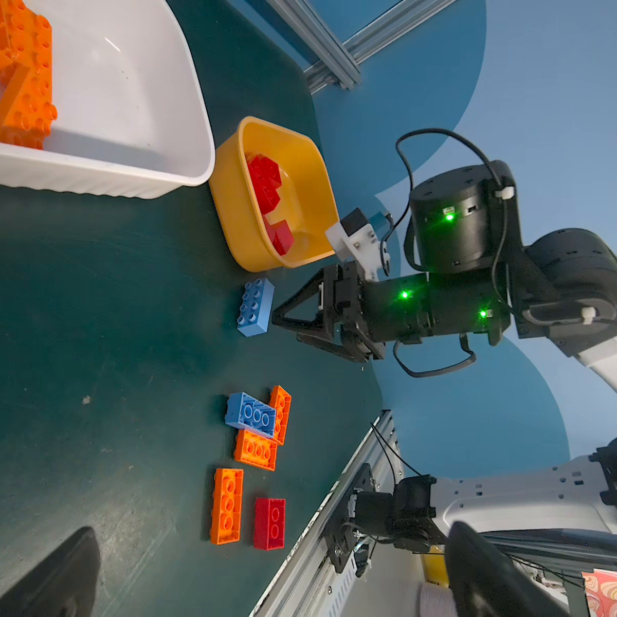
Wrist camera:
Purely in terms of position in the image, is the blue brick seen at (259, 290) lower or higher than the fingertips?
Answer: higher
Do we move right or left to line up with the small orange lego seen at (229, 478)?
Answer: left
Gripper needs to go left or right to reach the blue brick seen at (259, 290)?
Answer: left
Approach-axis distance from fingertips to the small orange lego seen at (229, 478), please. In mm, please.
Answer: roughly 184 millimeters
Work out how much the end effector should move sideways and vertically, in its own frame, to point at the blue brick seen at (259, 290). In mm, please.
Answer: 15 millimeters left, 61 millimeters down
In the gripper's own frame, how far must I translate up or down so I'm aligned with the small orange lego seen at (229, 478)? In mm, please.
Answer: 196 millimeters down
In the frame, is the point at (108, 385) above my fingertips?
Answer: yes
